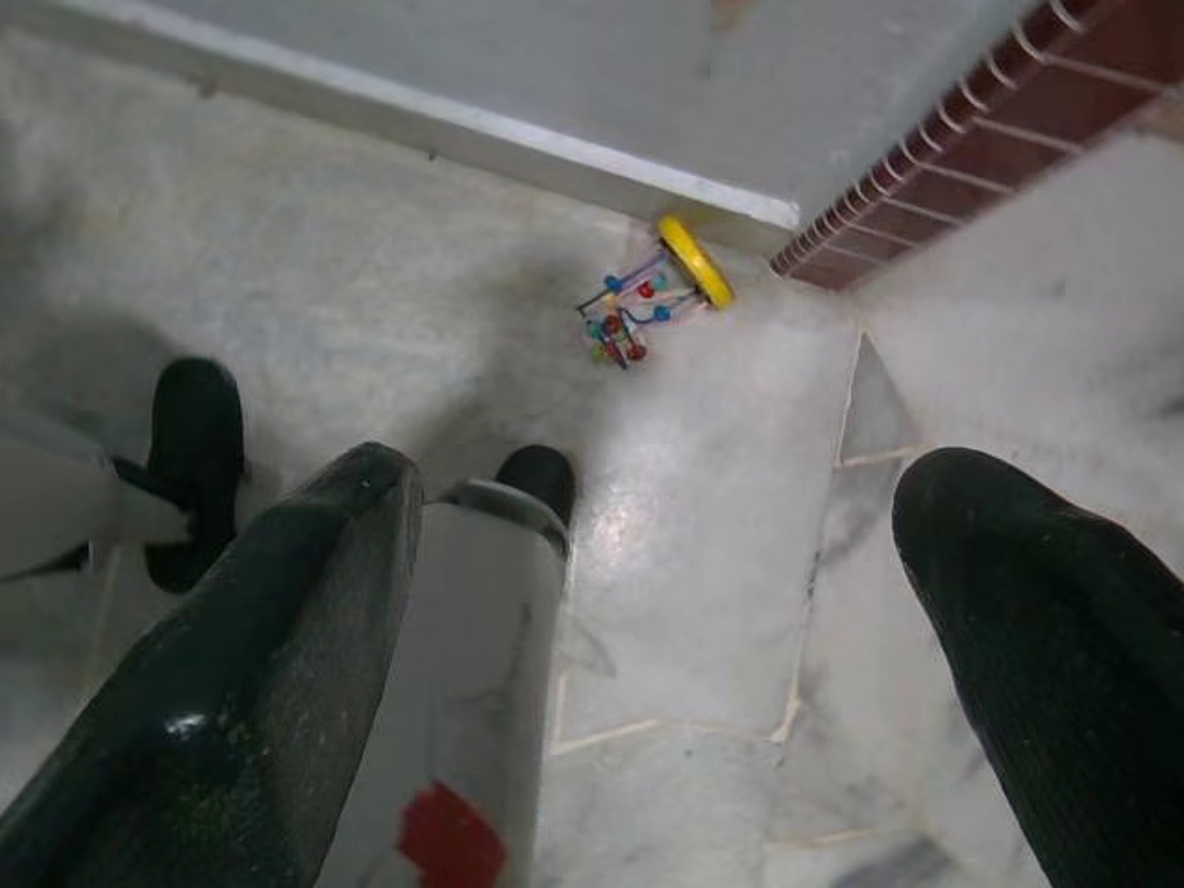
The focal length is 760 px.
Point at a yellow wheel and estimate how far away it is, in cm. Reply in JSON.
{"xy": [679, 241], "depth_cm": 57.4}
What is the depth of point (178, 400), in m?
0.625
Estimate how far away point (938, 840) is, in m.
0.666
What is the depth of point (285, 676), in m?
0.061
